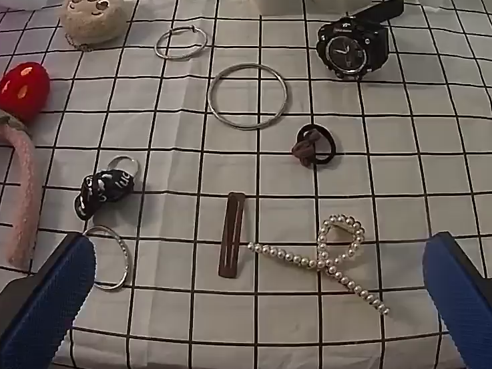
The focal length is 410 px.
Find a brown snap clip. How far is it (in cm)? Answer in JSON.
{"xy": [233, 235], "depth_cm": 30.7}
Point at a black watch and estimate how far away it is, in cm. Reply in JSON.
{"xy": [352, 49], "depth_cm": 35.8}
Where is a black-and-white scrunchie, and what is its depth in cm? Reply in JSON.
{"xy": [105, 190], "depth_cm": 29.6}
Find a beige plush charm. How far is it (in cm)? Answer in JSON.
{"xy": [93, 16], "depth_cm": 37.9}
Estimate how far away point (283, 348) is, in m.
0.268
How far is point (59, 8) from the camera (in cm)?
44.0
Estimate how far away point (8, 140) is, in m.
0.325
